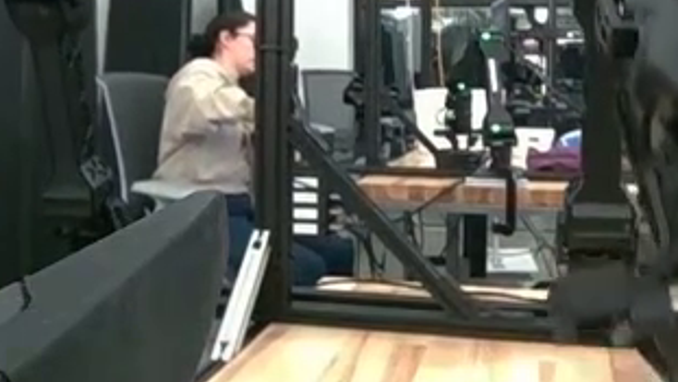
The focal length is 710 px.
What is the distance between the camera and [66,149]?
0.717 m

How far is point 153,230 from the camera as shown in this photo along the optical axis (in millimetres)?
95

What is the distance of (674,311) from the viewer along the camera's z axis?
352 mm

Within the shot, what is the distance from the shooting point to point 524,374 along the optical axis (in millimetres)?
695

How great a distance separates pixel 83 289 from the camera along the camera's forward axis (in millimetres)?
79

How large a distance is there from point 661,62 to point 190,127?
1967 mm

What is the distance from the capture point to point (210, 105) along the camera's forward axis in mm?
2180

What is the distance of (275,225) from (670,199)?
51.9 centimetres

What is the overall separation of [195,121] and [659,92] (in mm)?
1951

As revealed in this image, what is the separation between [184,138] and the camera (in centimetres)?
220.1

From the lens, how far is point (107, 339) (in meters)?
0.080

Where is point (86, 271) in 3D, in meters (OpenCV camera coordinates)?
(-0.027, 0.009, 0.083)

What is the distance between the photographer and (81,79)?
714mm

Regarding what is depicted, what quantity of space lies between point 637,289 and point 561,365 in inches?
15.11

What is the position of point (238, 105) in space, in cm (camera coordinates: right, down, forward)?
(-29.8, -26.2, 220.1)

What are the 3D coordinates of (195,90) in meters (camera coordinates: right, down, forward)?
(-0.429, -0.308, 2.202)
